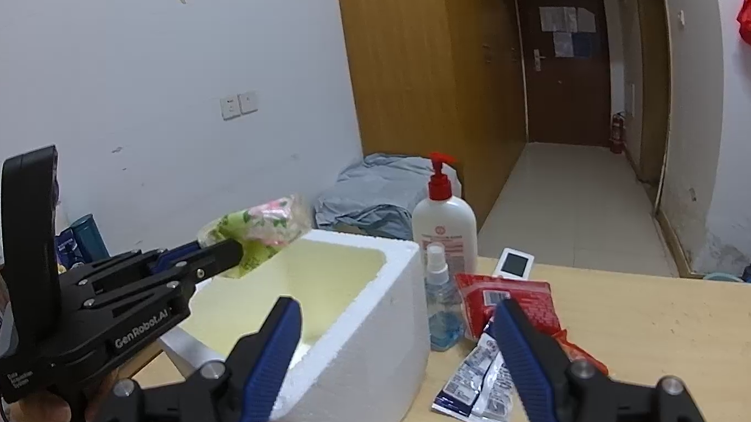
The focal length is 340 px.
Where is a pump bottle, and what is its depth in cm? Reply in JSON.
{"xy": [444, 220], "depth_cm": 38.8}
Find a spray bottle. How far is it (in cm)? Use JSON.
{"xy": [440, 302], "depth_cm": 34.0}
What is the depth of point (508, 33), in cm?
267.1
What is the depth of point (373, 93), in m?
1.727
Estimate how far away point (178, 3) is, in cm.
82.0
